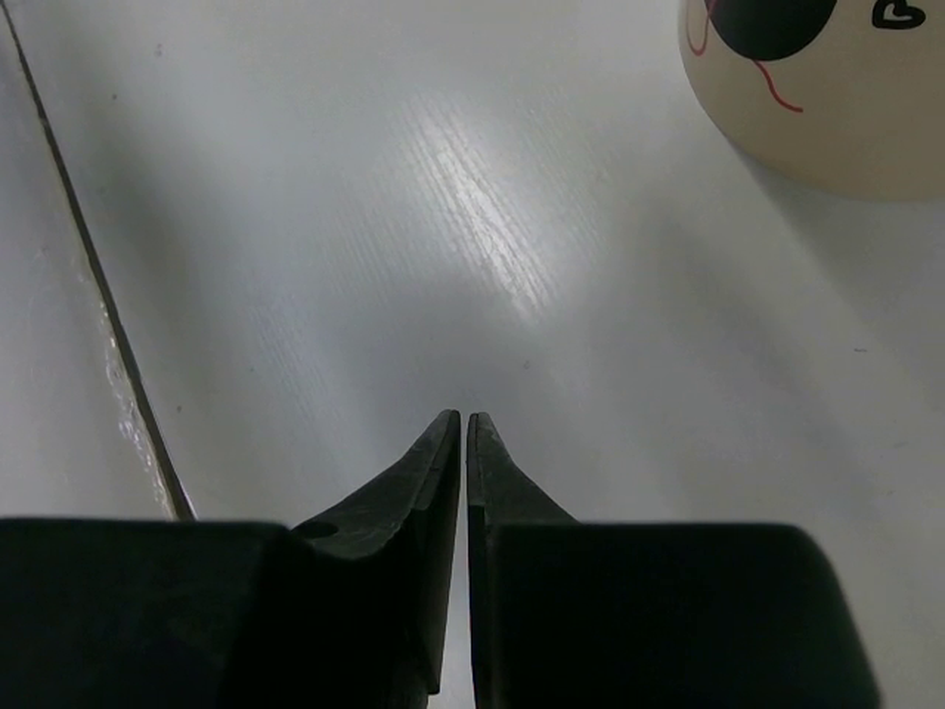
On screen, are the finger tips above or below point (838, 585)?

above

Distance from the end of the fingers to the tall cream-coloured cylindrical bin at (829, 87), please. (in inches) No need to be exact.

7

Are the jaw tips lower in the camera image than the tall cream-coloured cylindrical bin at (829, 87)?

yes

